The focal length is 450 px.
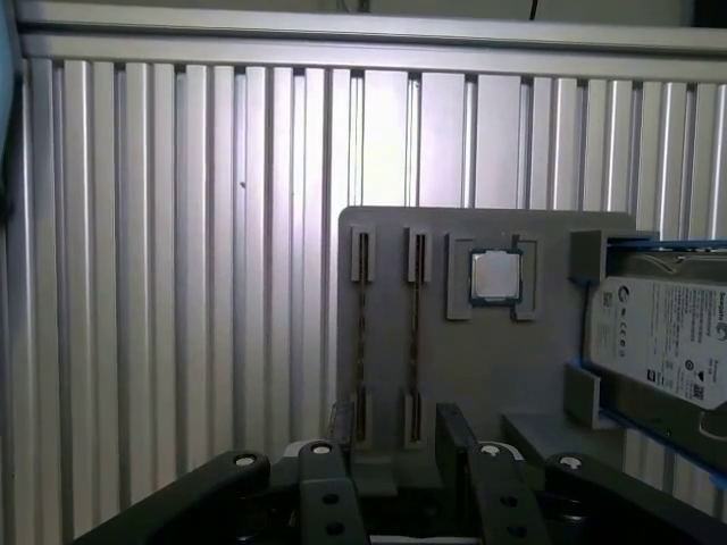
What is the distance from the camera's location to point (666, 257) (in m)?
0.235

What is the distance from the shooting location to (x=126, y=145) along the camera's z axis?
300mm

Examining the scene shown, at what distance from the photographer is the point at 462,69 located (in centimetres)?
30.5

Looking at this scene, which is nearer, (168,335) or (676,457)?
(168,335)

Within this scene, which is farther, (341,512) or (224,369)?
(224,369)

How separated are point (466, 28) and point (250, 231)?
20.1 centimetres

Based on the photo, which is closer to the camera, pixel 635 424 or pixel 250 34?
pixel 635 424

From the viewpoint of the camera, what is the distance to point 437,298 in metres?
0.305

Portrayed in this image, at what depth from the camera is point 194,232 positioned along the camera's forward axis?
1.002 feet

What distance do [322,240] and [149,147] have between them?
0.433ft

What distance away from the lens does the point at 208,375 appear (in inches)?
12.27

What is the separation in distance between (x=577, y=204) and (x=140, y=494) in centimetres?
37.1

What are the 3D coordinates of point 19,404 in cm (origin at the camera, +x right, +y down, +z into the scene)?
(-23.9, 8.8, 30.8)

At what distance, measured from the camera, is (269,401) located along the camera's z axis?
1.032ft

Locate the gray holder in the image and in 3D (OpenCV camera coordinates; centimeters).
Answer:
[489, 376], at (8.7, 6.9, 31.2)

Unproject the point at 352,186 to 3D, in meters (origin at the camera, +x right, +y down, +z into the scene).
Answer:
(-0.008, -0.062, 0.308)

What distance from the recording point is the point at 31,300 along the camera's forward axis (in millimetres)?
303

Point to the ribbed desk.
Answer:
[172,285]

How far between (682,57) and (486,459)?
345 millimetres

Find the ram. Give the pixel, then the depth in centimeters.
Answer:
(361,342), 30.4 centimeters
